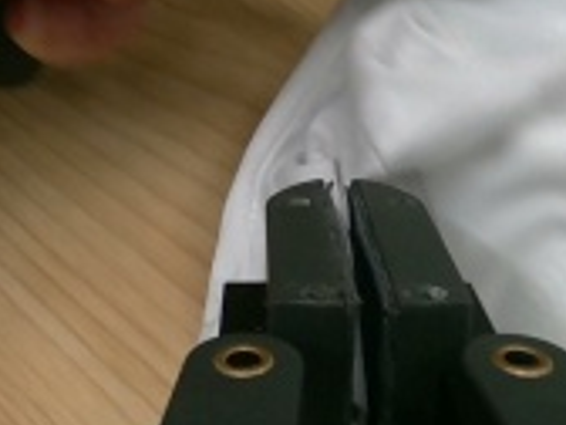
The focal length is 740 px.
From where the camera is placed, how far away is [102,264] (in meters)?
0.15

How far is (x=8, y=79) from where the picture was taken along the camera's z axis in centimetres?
13.8

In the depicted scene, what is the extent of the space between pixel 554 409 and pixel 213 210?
0.10 meters

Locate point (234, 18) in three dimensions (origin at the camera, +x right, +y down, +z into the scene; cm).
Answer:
(-1.2, -4.8, 18.0)

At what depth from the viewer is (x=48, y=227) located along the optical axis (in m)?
0.15

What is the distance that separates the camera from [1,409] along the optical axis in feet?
0.43

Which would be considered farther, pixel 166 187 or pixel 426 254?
pixel 166 187

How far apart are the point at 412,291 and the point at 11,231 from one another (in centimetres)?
10.2

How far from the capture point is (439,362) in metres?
0.08

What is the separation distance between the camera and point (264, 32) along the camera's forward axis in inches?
6.93

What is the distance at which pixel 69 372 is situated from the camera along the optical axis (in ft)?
0.44

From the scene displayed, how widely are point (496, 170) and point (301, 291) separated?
5.8 cm

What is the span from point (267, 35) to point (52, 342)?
87 millimetres

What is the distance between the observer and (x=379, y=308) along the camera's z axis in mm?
78

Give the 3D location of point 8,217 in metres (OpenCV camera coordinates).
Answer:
(-0.058, 0.001, 0.153)

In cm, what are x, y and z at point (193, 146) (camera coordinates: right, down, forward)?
(-1.9, -1.4, 16.0)

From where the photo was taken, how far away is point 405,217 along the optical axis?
92mm

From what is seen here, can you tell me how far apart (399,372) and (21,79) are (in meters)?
0.10

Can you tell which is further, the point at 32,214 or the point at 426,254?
the point at 32,214
